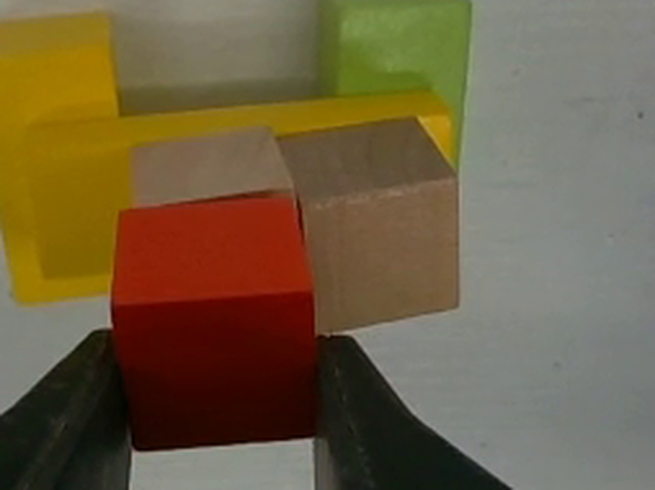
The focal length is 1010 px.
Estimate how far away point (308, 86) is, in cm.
21.5
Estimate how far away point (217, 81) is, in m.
0.212
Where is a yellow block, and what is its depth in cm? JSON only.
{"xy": [78, 163], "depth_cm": 17.3}
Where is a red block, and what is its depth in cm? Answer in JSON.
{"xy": [210, 295], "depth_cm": 12.7}
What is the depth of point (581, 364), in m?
0.264
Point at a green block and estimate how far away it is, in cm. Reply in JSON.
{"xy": [393, 24], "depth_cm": 18.2}
